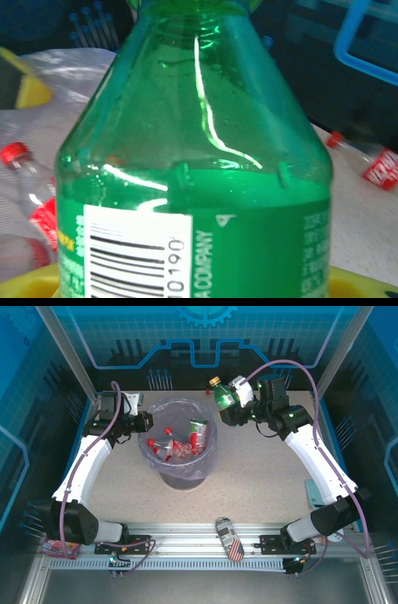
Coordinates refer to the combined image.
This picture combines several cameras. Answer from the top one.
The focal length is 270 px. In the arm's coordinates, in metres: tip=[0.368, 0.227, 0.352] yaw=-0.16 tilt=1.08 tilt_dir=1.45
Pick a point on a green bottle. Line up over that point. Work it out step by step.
Green bottle: at (194, 204)
Going straight down, the gripper lands at: (185, 264)
Gap right in the picture ≈ 0.006 m
Gap up in the picture ≈ -0.005 m, ignoring height (the point only appears above the landing spot because of the viewpoint)
Picture right, in the arm's axes = (cos(yaw), sin(yaw)) = (cos(-0.16), sin(-0.16)) = (0.987, -0.159)
Picture up, in the arm's axes = (-sin(yaw), cos(yaw)) = (0.159, 0.987)
Move = gap right × picture right + gap up × picture up = 0.006 × (0.987, -0.159) + (-0.005) × (0.159, 0.987) = (0.005, -0.006) m
Goal = tip + move = (0.368, 0.227) + (0.005, -0.006) = (0.373, 0.221) m
Length of the move = √(0.005² + (-0.006)²) = 0.008 m
Already lined up (within 0.02 m)? 0.008 < 0.02, so yes
